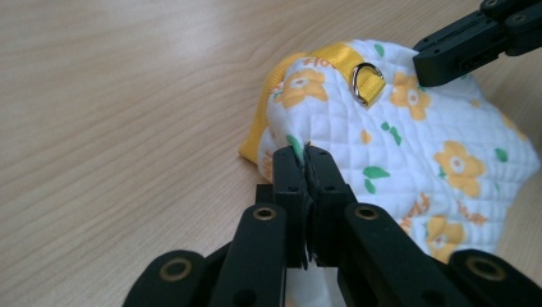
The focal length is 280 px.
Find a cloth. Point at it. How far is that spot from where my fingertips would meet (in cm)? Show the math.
Where the fingertips would meet: at (296, 169), depth ≈ 11.2 cm
Cloth: at (435, 156), depth ≈ 13.3 cm
Ahead = object depth - fingertip depth = 13.3 - 11.2 = 2.1 cm
Right of the fingertips ≈ 6.9 cm
Down from the fingertips ≈ -0.5 cm
Total distance = √(ahead² + right² + down²) = √(2.1² + 6.9² + (-0.5)²) = 7.2 cm
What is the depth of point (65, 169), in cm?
15.7
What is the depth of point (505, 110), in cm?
24.6
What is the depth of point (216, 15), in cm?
25.4
